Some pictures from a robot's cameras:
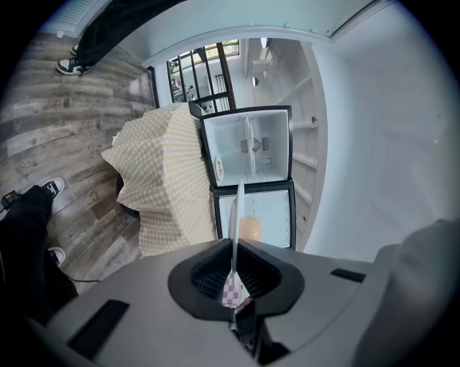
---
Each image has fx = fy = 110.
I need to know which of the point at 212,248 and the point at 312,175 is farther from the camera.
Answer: The point at 312,175
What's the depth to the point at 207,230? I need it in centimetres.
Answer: 53 centimeters
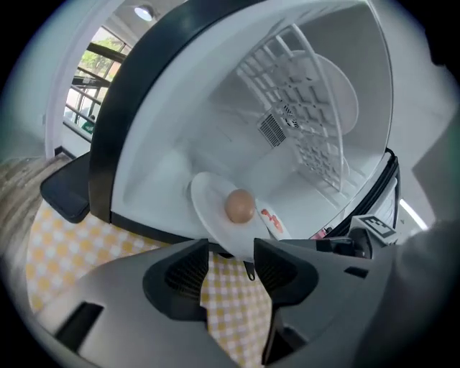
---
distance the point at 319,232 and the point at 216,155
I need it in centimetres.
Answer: 34 centimeters
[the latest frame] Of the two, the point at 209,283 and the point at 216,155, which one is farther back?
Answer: The point at 216,155
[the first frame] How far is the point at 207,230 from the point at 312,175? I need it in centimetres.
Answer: 385 centimeters
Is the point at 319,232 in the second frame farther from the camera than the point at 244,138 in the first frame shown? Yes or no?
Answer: No
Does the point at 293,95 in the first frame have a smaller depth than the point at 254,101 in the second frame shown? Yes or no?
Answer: No
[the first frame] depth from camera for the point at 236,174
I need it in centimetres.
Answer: 76 centimeters
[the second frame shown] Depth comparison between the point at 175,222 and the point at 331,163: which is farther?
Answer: The point at 331,163
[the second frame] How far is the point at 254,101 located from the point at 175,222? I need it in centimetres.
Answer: 28 centimeters
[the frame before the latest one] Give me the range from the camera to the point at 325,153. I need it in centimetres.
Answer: 120 centimeters
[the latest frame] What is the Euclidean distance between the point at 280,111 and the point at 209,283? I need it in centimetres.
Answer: 34 centimeters
